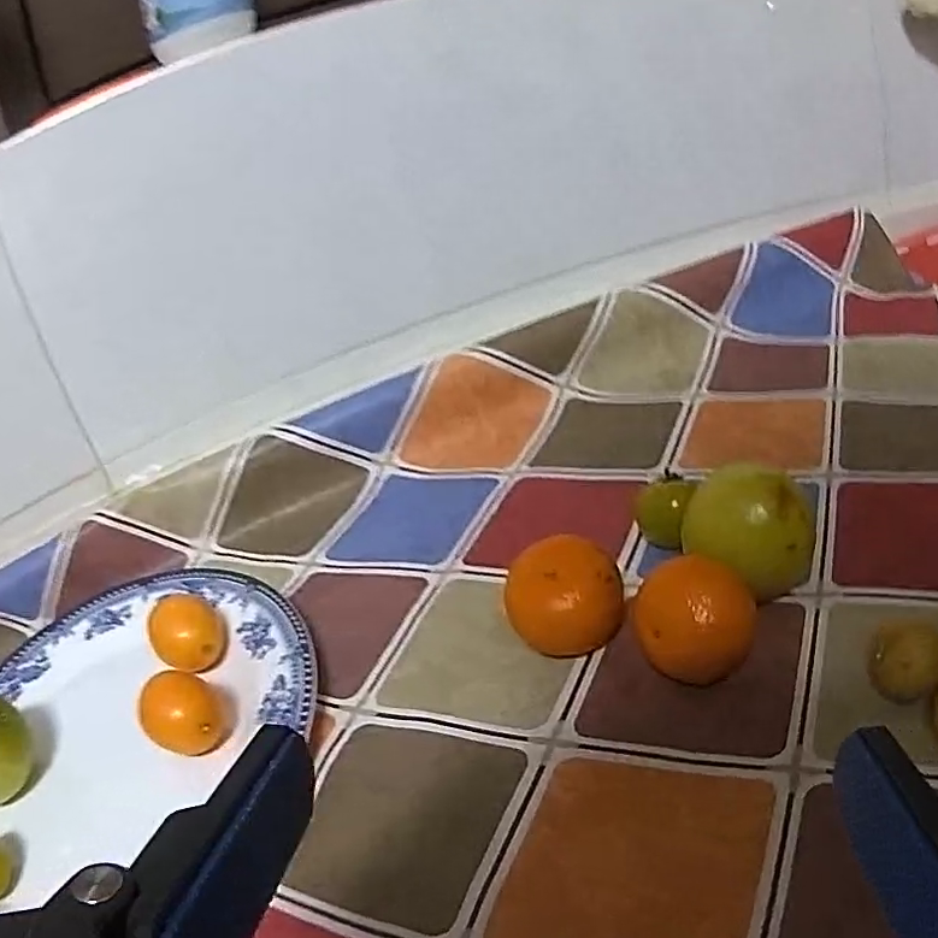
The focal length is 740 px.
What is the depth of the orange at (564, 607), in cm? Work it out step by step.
Physical size ≈ 4.1 cm
Endpoints: (564, 535), (564, 656)
Size in the image = 656 - 535 = 121 px
Distance = focal length × physical size / size in the image = 740 × 4.1 / 121 = 25.1 cm
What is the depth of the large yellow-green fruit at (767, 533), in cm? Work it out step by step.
Physical size ≈ 4.7 cm
Endpoints: (697, 486), (812, 564)
Size in the image = √((812 - 697)² + (564 - 486)²) = 139 px
Distance = focal length × physical size / size in the image = 740 × 4.7 / 139 = 25.0 cm
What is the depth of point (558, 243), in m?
0.414
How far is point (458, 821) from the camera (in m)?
0.209
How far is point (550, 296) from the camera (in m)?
0.421
